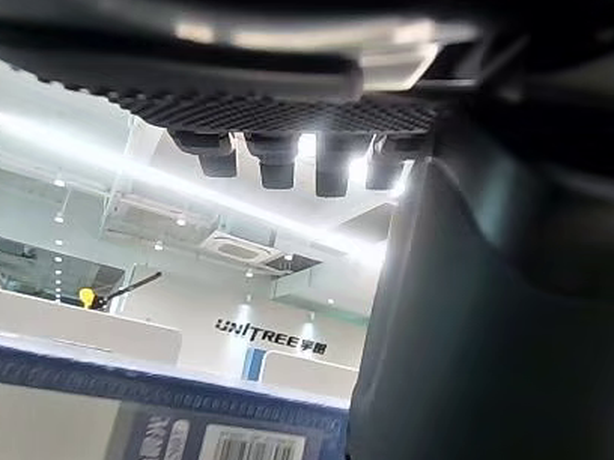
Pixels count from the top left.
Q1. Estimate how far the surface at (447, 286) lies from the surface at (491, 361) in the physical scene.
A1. Between the surface at (491, 361) and the surface at (447, 286), the distance is 0.9 cm.

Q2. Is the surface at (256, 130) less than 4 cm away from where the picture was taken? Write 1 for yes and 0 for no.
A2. 0

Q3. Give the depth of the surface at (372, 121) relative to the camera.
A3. The depth of the surface at (372, 121) is 7.3 cm.

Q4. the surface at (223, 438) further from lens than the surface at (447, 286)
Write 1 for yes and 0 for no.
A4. 1

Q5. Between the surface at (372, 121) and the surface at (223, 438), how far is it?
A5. The straight-line distance between the surface at (223, 438) and the surface at (372, 121) is 9.0 cm.

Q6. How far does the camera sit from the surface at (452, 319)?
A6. The surface at (452, 319) has a depth from the camera of 4.7 cm.

